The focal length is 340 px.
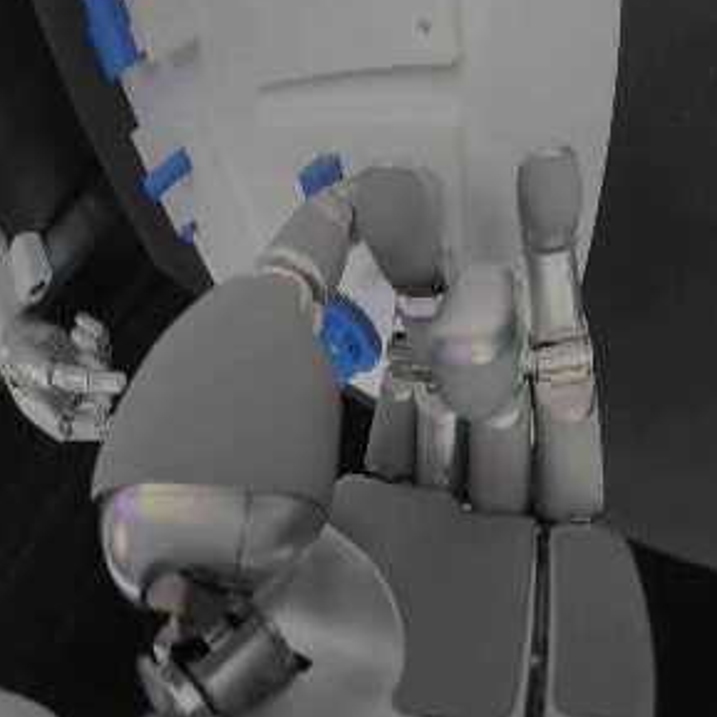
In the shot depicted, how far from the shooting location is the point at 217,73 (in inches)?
6.06

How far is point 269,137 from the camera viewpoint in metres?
0.159

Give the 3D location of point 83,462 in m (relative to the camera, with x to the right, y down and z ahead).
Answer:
(-0.808, 0.283, 0.805)

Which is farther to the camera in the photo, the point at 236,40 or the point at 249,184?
the point at 249,184

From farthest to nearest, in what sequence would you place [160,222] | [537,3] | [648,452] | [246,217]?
[160,222], [246,217], [648,452], [537,3]

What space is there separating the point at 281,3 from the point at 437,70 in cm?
6.8

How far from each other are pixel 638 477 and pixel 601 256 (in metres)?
0.153

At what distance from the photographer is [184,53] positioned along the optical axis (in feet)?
0.517

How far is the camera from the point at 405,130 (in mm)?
111

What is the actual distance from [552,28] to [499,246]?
0.073 meters

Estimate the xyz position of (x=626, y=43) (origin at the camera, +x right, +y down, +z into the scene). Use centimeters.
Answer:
(7.7, -6.7, 5.9)

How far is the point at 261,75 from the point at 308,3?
1.80 inches

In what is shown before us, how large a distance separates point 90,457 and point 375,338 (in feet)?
3.358

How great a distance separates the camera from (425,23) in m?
0.081

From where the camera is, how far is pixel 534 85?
8.2 cm

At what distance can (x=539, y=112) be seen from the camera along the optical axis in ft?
0.285

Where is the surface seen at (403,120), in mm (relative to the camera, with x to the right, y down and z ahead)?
(17, -69, 109)

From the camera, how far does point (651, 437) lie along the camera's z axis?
154mm

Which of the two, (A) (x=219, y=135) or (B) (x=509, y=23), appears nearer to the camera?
(B) (x=509, y=23)

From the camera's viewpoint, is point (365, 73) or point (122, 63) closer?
point (365, 73)

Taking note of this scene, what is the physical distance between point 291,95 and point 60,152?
3.015ft

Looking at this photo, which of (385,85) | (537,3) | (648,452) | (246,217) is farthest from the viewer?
(246,217)

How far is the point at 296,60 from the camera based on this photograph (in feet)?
0.381
